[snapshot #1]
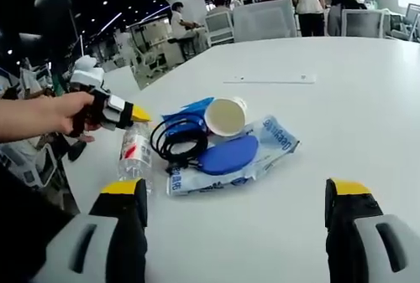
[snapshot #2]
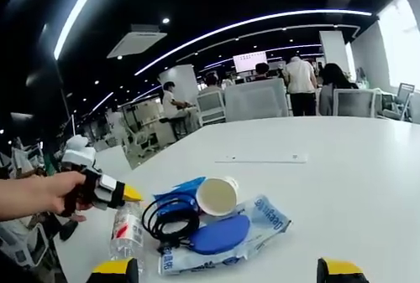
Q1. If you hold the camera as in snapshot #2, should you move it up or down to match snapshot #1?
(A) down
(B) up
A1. A

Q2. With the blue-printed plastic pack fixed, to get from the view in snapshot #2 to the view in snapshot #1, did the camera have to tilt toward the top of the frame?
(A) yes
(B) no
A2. B

